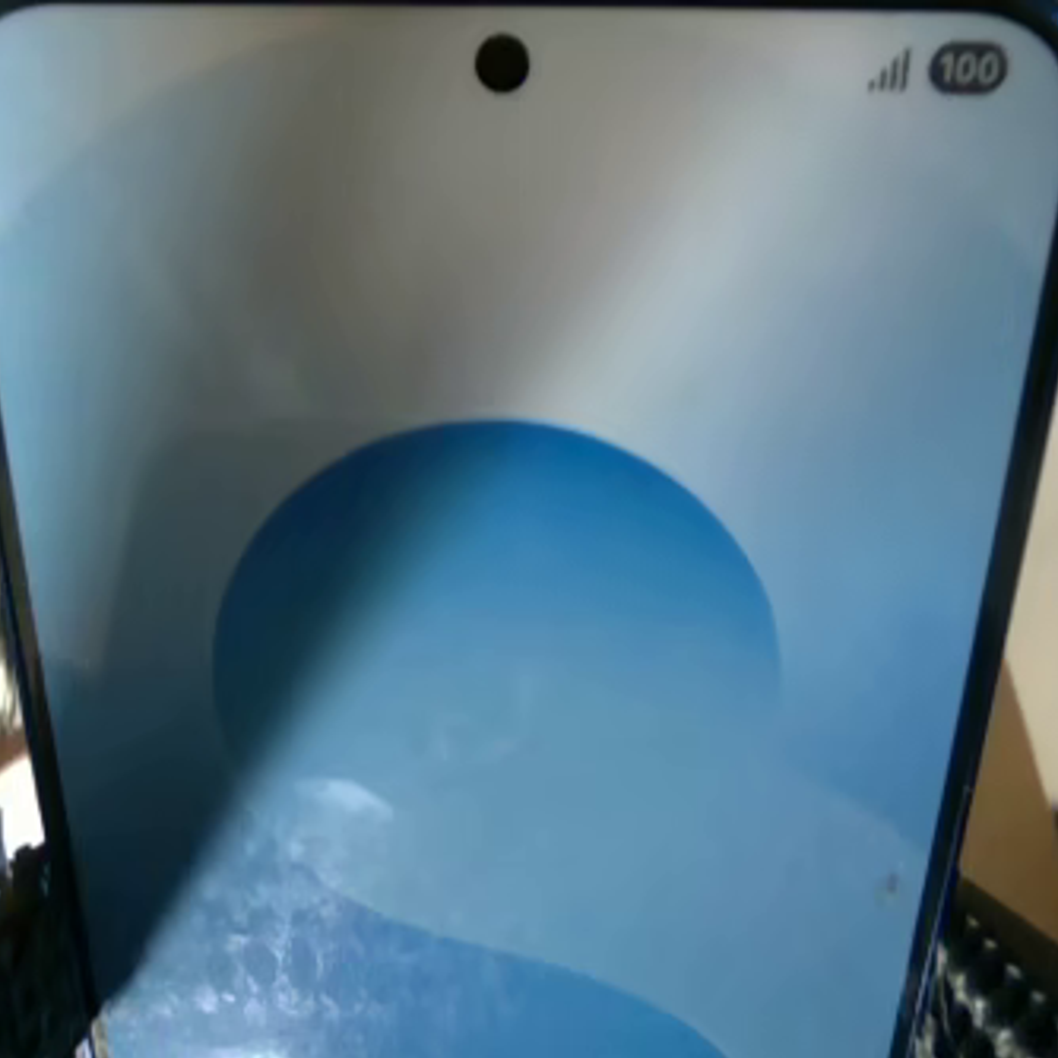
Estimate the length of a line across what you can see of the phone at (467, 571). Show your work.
Actual size ≈ 8.1 cm
Opposite edges: (1, 571), (1015, 571)
Size in pixels = 1015 - 1 = 1014 px
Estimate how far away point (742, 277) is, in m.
0.073
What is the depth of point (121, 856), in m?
0.091
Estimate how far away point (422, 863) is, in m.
0.090
